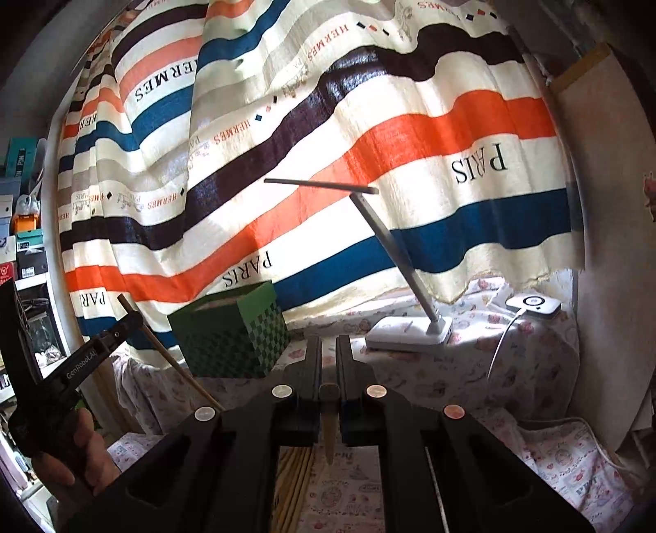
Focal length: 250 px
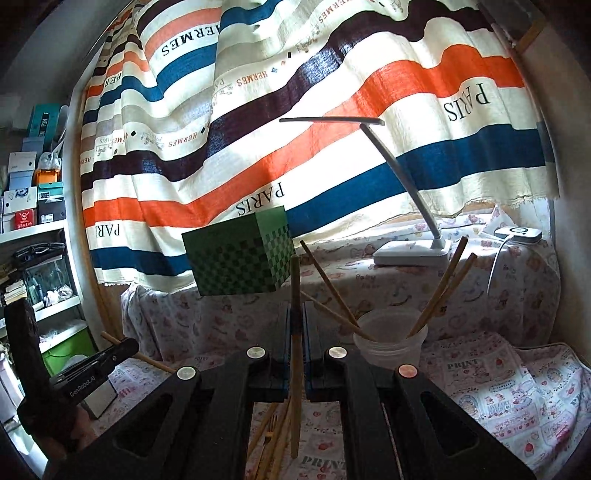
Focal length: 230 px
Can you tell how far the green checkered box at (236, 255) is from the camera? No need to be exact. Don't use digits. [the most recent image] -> Thirty-seven centimetres
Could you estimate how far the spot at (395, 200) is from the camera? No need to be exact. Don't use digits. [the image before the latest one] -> Thirty-one centimetres
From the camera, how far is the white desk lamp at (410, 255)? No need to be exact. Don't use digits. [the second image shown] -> Thirty-one centimetres
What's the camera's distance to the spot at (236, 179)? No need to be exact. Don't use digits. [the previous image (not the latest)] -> Forty-two centimetres
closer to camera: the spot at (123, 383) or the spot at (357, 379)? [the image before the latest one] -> The spot at (357, 379)
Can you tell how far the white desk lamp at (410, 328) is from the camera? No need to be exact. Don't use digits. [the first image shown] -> Thirty-seven centimetres
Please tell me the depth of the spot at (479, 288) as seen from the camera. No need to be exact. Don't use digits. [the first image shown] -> Forty-two centimetres
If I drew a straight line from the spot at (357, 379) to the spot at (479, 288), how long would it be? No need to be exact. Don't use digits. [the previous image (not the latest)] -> Forty-three centimetres
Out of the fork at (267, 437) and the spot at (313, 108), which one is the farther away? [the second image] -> The spot at (313, 108)
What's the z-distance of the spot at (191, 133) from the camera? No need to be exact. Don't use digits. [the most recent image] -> Forty-seven centimetres
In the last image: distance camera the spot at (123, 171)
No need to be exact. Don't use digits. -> Forty-six centimetres
